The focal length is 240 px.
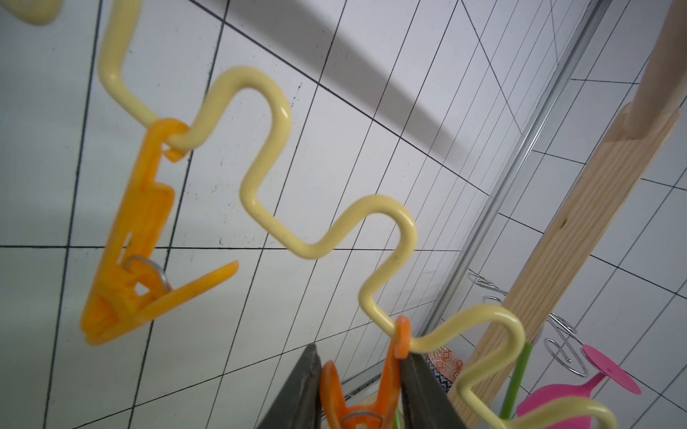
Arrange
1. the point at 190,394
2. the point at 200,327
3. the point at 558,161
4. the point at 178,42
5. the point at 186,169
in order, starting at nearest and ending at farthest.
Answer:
1. the point at 178,42
2. the point at 186,169
3. the point at 200,327
4. the point at 190,394
5. the point at 558,161

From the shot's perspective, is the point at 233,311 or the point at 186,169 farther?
the point at 233,311

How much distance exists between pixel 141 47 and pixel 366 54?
17.0 cm

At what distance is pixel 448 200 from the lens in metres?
0.48

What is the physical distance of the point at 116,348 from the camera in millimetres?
196

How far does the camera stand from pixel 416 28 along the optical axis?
253 millimetres

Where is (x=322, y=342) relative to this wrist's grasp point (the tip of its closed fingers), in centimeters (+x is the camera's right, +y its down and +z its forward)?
(-5.0, 14.8, 30.4)

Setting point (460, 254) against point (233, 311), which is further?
point (460, 254)

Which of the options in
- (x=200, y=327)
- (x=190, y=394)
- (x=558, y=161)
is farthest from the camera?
(x=558, y=161)

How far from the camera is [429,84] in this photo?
30.3 cm

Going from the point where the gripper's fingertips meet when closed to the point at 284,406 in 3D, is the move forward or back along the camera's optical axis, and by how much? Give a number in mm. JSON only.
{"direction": "back", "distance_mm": 31}

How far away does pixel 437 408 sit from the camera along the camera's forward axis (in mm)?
63

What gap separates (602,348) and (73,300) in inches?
30.93

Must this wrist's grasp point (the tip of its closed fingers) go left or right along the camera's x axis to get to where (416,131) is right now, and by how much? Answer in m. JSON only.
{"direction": "right", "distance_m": 0.086}

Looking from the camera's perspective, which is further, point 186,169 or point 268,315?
point 268,315

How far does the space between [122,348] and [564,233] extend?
0.46 m

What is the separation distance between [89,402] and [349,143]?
31.2 centimetres

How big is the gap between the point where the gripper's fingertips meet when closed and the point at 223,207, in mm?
166

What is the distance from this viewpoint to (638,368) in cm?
45.0

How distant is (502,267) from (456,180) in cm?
30.4

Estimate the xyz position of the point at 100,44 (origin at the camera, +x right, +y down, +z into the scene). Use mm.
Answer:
(-133, -84, 126)

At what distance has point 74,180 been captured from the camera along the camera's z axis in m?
0.14

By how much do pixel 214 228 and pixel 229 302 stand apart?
86 mm

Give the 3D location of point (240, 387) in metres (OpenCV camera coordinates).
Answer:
(-0.147, 0.212, 0.315)

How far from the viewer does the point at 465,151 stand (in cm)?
43.8

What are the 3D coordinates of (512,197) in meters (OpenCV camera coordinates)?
(0.405, -0.043, 0.614)

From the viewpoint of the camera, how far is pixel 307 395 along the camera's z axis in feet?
0.23
